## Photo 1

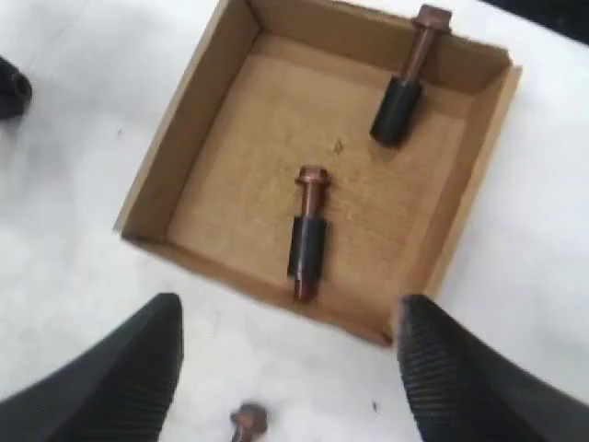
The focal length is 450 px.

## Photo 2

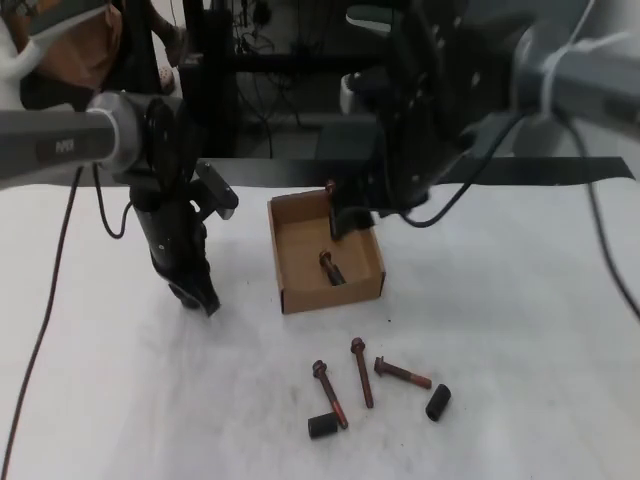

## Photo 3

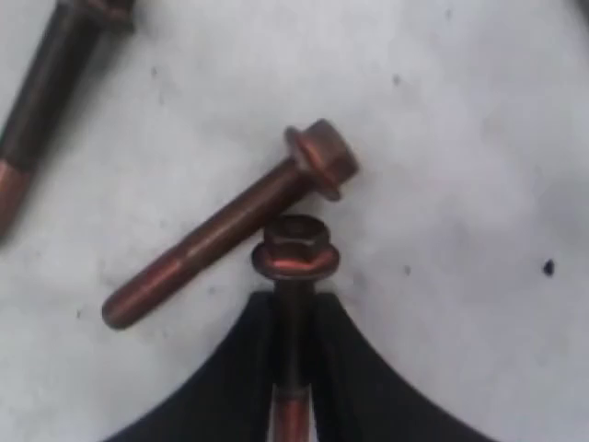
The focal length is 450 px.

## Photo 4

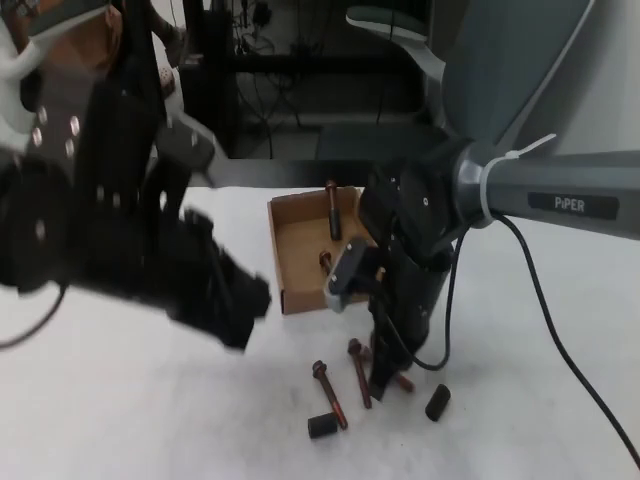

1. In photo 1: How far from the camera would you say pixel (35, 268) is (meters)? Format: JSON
{"result_m": 0.27}
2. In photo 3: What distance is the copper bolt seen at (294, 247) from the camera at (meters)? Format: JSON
{"result_m": 0.10}
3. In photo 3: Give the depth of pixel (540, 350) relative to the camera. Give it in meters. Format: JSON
{"result_m": 0.13}
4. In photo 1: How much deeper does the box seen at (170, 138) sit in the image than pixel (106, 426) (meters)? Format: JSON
{"result_m": 0.17}
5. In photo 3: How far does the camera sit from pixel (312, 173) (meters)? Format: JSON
{"result_m": 0.10}
